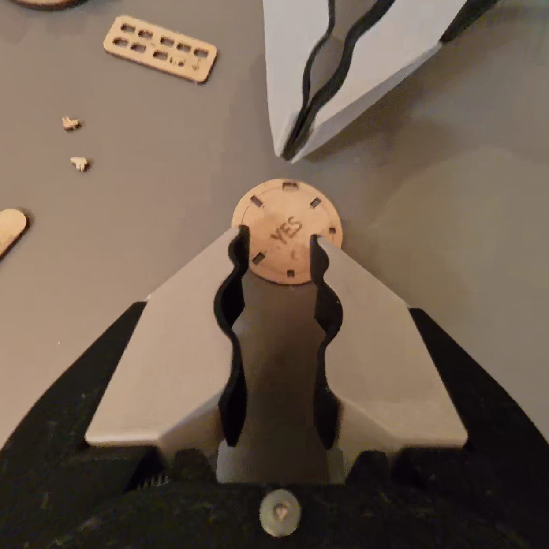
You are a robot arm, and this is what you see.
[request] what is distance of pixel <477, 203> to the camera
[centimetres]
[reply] 18.9cm.
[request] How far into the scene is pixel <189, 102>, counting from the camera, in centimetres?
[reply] 18.3cm.
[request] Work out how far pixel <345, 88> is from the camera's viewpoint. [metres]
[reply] 0.116m.
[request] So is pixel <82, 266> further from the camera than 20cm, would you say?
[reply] Nope.
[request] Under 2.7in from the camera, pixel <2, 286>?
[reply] Nope.
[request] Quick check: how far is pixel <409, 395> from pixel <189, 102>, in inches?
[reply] 6.9in.
